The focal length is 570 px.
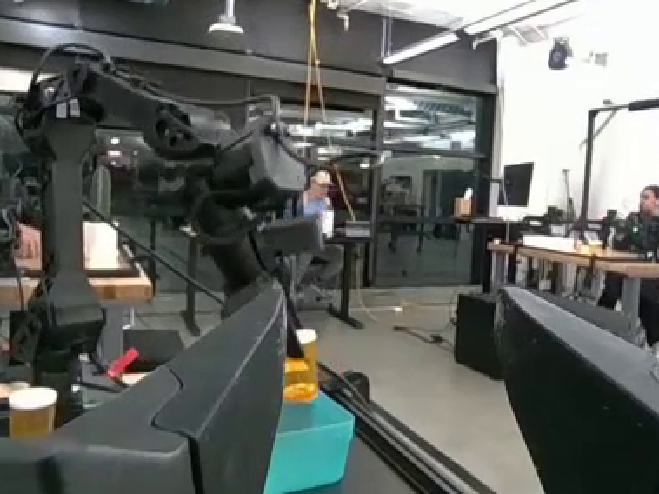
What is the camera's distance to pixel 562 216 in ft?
12.054

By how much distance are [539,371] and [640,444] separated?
0.083 feet

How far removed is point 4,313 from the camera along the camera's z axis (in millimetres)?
1537

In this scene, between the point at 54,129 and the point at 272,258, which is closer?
the point at 272,258

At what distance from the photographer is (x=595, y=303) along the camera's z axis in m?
3.480

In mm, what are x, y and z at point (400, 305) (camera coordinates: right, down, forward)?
(666, 534, 5298)

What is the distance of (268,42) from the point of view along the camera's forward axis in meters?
4.530

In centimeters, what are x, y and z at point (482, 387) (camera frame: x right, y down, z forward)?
(89.7, 81.5, 332.9)

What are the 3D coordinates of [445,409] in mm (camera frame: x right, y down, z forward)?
(604, 837, 2953)

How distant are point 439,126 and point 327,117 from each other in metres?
1.142

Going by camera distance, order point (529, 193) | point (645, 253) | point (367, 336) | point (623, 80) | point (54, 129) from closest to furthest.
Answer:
1. point (54, 129)
2. point (645, 253)
3. point (529, 193)
4. point (367, 336)
5. point (623, 80)

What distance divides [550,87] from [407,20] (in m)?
1.446

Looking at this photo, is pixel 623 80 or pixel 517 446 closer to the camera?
pixel 517 446

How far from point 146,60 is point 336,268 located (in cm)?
224.6

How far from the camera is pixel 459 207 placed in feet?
15.302

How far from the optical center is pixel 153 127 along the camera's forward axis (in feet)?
1.799

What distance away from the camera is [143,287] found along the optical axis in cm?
171.4

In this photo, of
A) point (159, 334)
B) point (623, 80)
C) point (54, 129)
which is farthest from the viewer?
point (623, 80)

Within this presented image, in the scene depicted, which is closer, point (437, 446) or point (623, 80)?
point (437, 446)

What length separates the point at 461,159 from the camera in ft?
17.749

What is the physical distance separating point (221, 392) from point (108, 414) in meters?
0.013

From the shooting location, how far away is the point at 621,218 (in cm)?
335.7

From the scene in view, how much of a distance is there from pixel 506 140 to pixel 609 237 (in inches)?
84.53
